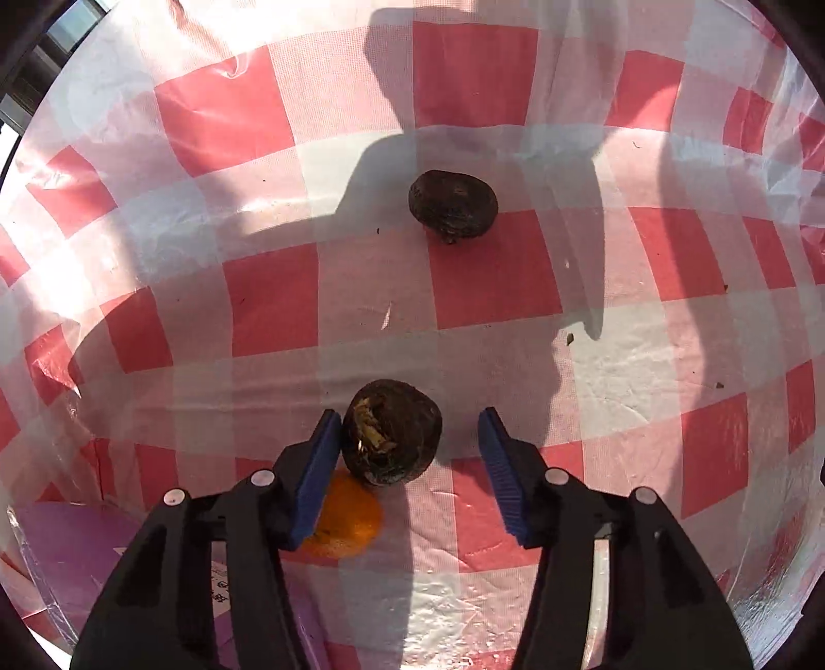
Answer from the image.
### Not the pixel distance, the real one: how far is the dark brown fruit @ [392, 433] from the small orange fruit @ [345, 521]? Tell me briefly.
approx 3.7 centimetres

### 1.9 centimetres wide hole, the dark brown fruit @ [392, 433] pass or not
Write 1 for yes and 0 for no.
0

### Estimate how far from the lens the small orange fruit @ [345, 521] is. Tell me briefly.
Around 9.8 centimetres.

